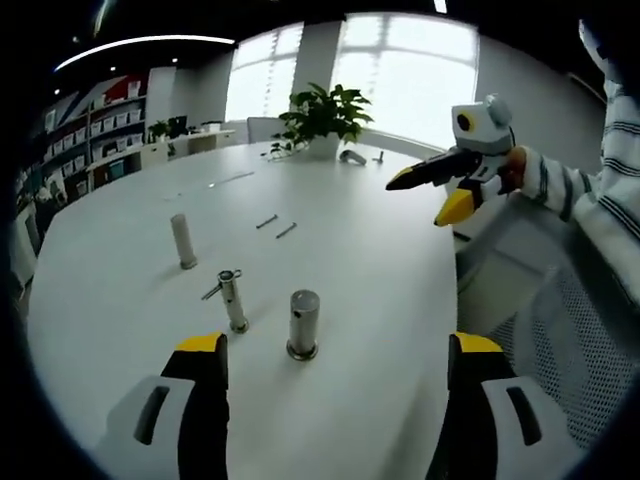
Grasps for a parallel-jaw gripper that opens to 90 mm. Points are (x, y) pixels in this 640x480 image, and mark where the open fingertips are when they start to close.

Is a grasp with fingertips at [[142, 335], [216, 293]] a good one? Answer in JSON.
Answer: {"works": false, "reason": "finger_hits_object"}

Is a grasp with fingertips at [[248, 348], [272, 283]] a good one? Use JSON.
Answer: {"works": false, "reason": "misses"}

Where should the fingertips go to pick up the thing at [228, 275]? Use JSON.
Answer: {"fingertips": [[210, 301], [253, 310]]}

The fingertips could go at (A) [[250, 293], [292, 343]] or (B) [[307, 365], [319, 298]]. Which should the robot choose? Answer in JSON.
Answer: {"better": "B", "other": "slips"}

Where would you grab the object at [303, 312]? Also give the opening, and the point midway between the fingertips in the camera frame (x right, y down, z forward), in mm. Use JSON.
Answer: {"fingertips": [[270, 320], [336, 331]], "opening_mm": 49, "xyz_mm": [-23, 60, 147]}

